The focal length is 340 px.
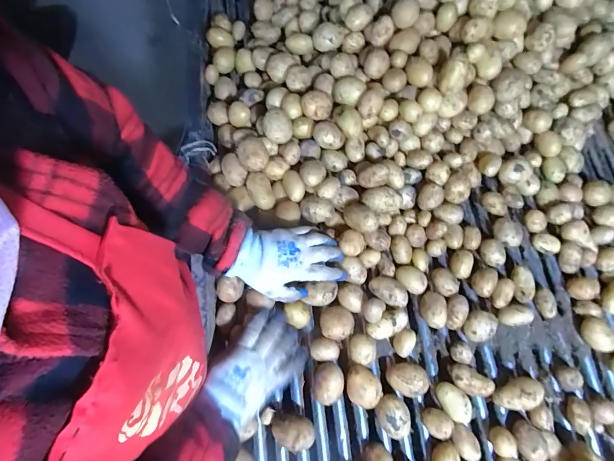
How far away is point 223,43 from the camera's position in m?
0.699

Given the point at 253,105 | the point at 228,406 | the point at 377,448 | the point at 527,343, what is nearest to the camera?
the point at 228,406

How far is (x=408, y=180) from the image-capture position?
1.928 feet

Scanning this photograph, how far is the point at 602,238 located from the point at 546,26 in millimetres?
369

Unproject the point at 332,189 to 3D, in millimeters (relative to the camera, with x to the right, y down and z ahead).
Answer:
(40, -66, 550)

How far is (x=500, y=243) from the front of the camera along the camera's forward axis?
1.895 ft

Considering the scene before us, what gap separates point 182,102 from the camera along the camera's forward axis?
2.104 feet

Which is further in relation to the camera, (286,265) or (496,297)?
(496,297)

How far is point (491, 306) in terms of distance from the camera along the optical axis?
1.856 feet

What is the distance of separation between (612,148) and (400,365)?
599mm

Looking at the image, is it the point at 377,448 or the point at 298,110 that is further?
the point at 298,110

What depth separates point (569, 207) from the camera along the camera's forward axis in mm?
572

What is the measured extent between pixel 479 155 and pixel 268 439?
58.9cm

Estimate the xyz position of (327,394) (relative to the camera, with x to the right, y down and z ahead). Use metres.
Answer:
(0.028, 0.233, 0.490)

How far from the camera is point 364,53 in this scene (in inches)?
25.06

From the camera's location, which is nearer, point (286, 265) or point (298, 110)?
point (286, 265)

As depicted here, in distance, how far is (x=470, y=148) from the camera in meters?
0.607

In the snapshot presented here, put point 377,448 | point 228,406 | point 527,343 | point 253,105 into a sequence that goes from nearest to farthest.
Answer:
point 228,406 → point 377,448 → point 527,343 → point 253,105

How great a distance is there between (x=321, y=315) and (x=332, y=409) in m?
0.140

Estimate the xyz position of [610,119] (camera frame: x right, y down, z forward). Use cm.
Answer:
(59.3, -21.6, 67.4)

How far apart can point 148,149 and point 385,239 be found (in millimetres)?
364

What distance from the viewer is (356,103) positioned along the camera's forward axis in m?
0.574

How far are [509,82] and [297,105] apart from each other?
0.347 meters
